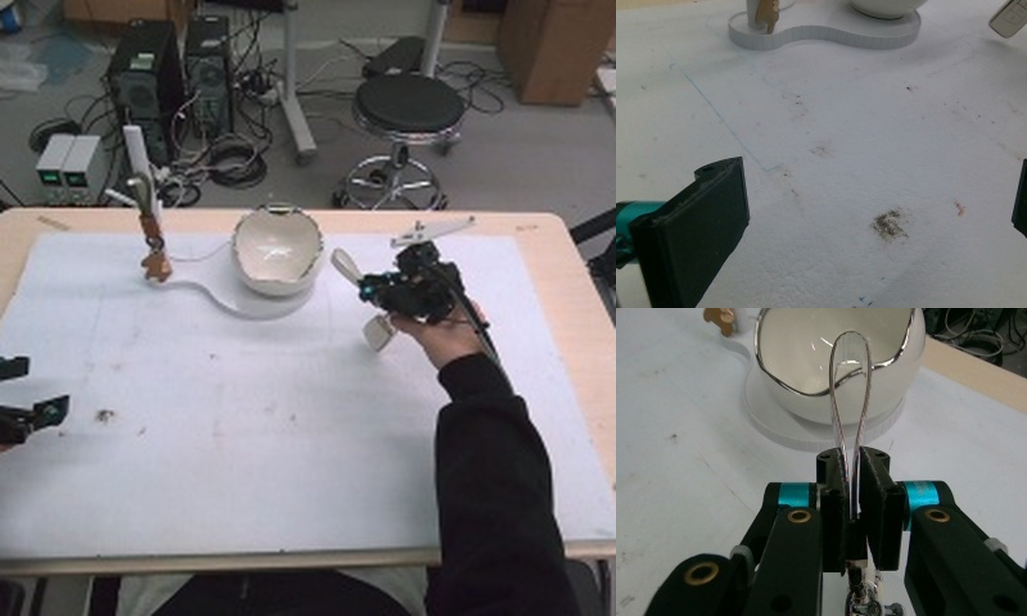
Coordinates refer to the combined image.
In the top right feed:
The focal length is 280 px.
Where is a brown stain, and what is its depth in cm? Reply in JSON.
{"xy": [890, 225], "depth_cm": 17.9}
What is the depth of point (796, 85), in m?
0.256
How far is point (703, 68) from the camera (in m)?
0.249
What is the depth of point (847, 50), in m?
0.314
